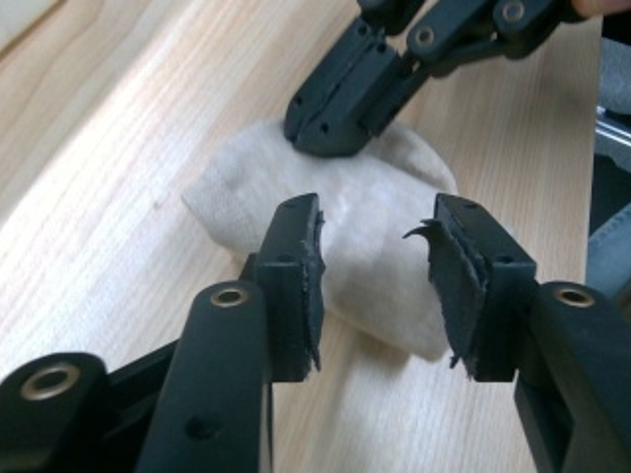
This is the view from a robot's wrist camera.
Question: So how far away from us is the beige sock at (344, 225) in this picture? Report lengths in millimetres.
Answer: About 110 mm.

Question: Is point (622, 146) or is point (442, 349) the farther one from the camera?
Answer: Point (622, 146).

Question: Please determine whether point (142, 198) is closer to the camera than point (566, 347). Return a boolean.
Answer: False

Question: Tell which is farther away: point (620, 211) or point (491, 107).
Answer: Point (620, 211).

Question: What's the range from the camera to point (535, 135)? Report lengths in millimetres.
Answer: About 190 mm.

